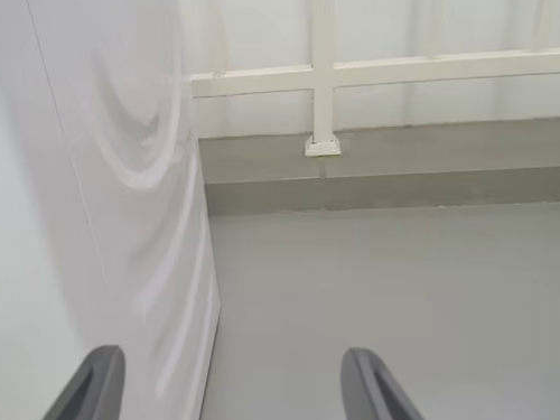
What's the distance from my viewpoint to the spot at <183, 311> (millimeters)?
558 millimeters
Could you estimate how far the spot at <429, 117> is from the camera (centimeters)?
124 centimeters
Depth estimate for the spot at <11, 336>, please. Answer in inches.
12 inches
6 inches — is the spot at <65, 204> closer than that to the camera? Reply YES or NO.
NO
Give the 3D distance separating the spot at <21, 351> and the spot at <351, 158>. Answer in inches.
36 inches
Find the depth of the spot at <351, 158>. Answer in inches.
45 inches
